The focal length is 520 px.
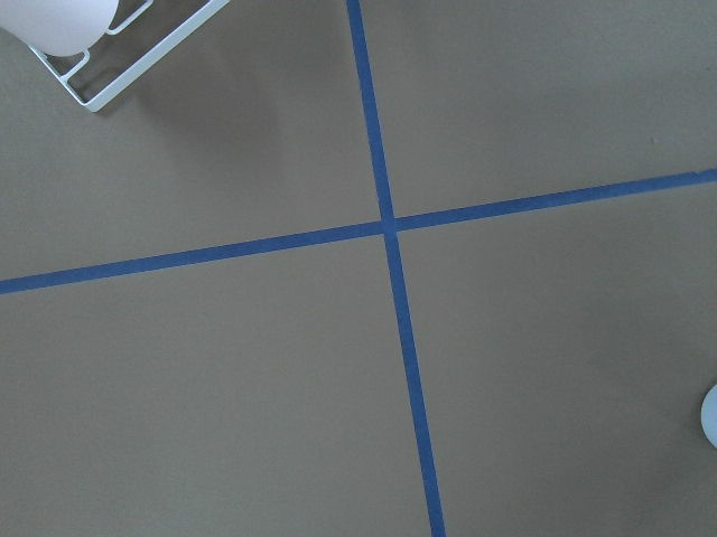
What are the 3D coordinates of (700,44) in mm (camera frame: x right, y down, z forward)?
(260, -174, 394)

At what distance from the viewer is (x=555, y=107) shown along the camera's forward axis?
392 millimetres

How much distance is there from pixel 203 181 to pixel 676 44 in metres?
0.373

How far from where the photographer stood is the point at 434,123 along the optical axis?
391 millimetres

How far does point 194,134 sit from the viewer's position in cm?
39.1

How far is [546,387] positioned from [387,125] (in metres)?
0.227

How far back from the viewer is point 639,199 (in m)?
0.389

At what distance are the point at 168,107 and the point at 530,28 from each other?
0.280m

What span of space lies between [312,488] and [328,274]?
0.157 m

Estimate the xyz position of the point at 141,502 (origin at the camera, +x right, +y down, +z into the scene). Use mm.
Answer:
(-159, 169, 380)

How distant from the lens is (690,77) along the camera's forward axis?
1.289 ft

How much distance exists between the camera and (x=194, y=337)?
385 mm

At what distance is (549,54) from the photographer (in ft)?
1.291

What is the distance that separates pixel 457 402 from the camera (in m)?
0.383

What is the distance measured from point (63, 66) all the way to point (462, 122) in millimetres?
303

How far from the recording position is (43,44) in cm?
30.4

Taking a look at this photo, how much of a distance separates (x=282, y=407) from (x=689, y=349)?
303mm

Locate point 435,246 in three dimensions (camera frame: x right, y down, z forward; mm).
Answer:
(57, -19, 387)
